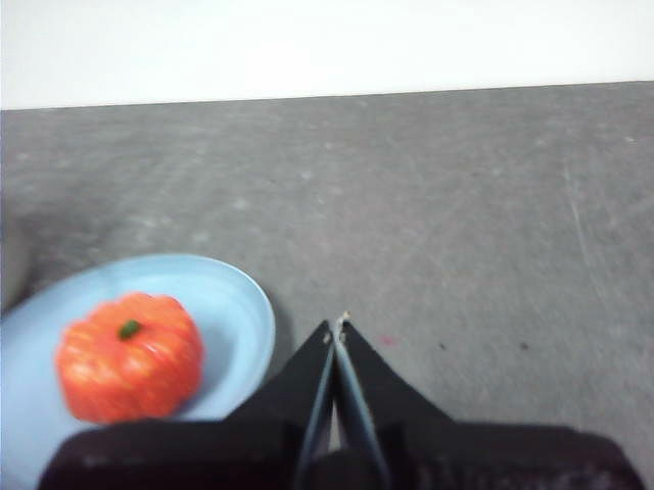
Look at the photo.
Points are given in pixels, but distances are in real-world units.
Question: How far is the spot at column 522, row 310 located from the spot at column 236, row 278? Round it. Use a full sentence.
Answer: A string stretched from the spot at column 522, row 310 to the spot at column 236, row 278 would measure 21 cm.

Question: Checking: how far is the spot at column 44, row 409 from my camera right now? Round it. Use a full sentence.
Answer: The range from the camera to the spot at column 44, row 409 is 29 cm.

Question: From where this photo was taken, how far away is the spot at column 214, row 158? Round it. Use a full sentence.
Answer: The camera is separated from the spot at column 214, row 158 by 59 cm.

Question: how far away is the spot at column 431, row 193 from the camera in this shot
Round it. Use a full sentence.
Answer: The z-distance from the camera to the spot at column 431, row 193 is 48 cm.

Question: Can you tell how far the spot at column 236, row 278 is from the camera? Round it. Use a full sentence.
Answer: The camera is separated from the spot at column 236, row 278 by 35 cm.

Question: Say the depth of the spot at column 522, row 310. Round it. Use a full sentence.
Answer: The camera sees the spot at column 522, row 310 at a depth of 33 cm.

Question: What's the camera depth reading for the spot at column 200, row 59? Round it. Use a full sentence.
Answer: The camera sees the spot at column 200, row 59 at a depth of 74 cm.

